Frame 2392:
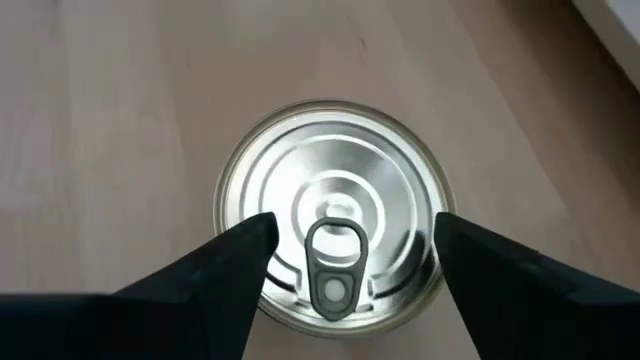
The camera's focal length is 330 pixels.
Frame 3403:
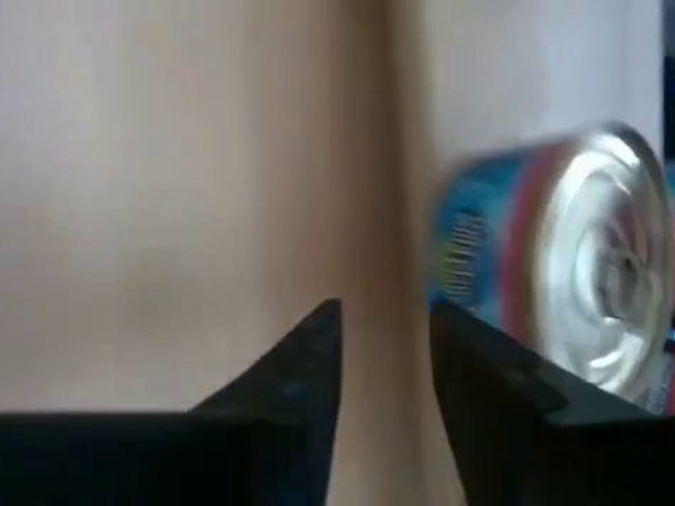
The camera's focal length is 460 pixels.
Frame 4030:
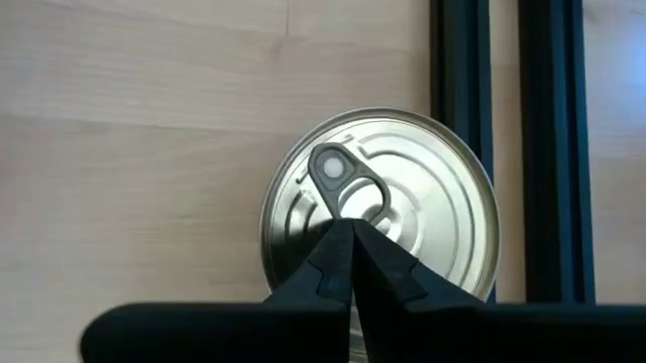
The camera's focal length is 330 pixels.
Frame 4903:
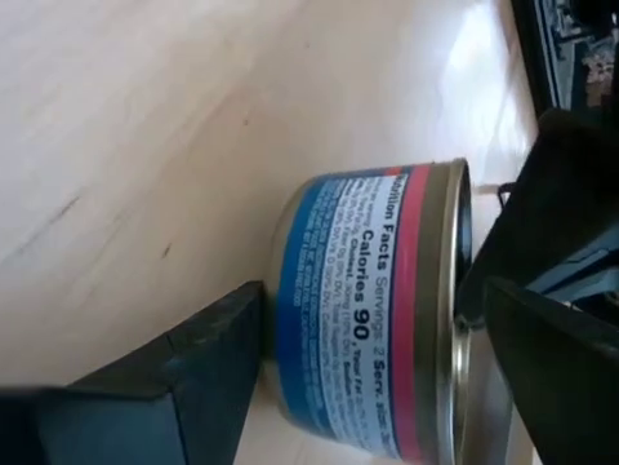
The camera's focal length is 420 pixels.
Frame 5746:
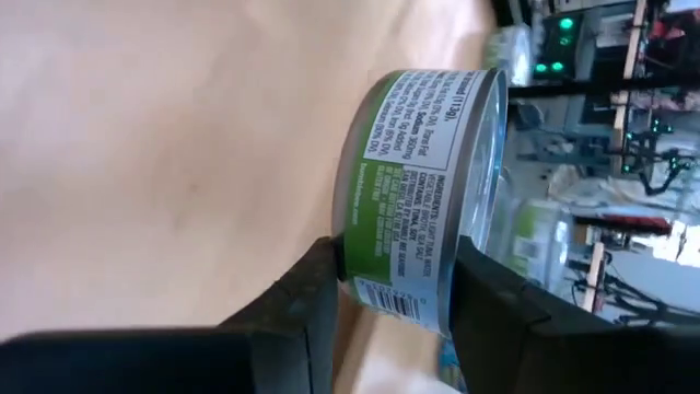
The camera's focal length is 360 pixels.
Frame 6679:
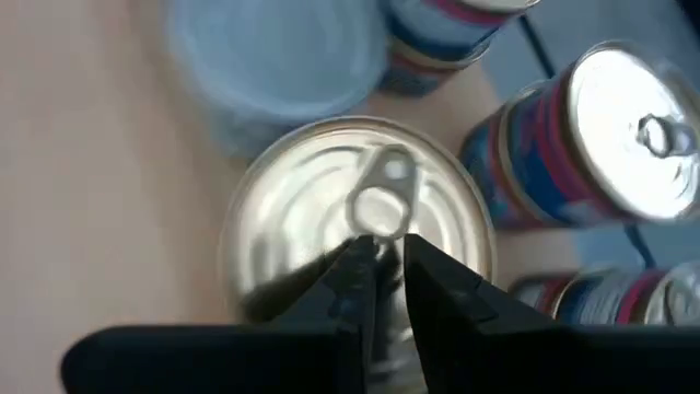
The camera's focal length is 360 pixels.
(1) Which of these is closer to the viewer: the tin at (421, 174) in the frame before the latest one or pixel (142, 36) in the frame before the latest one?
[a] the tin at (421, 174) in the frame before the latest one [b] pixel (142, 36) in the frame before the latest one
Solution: [a] the tin at (421, 174) in the frame before the latest one
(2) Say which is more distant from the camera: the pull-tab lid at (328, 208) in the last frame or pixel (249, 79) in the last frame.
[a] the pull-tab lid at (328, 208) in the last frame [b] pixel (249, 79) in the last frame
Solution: [b] pixel (249, 79) in the last frame
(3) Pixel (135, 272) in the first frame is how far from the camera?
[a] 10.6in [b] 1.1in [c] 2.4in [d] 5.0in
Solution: [d] 5.0in
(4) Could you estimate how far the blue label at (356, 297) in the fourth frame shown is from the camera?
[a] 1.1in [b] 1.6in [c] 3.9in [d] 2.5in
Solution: [c] 3.9in
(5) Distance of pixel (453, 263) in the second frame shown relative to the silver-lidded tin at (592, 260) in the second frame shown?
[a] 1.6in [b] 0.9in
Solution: [a] 1.6in
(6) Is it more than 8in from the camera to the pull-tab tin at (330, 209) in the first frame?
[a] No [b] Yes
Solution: [a] No
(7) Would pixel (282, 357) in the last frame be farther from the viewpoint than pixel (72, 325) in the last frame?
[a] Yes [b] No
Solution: [b] No
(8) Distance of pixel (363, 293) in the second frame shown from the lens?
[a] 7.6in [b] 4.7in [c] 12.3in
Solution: [a] 7.6in
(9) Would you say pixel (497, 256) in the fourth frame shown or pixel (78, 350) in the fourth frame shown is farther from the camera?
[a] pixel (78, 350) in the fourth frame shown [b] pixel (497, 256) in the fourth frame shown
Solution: [b] pixel (497, 256) in the fourth frame shown
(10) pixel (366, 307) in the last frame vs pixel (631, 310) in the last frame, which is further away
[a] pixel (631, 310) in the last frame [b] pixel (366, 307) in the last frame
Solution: [a] pixel (631, 310) in the last frame
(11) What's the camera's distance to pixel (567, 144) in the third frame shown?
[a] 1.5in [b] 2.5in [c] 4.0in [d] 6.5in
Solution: [d] 6.5in
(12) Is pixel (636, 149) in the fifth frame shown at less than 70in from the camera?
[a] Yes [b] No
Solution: [b] No
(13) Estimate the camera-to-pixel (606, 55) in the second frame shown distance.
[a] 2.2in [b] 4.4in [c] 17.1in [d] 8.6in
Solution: [d] 8.6in
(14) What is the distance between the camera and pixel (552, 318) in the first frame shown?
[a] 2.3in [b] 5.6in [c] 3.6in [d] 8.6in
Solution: [a] 2.3in
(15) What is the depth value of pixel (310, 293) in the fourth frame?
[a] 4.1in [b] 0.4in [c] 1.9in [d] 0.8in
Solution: [a] 4.1in
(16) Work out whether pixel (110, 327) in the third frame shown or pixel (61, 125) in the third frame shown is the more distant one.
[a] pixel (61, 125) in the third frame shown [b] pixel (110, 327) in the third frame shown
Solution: [a] pixel (61, 125) in the third frame shown
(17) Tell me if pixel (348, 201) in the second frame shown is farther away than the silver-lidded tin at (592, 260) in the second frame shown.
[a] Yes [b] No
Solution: [a] Yes
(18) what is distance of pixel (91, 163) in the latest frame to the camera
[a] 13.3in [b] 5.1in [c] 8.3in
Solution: [c] 8.3in
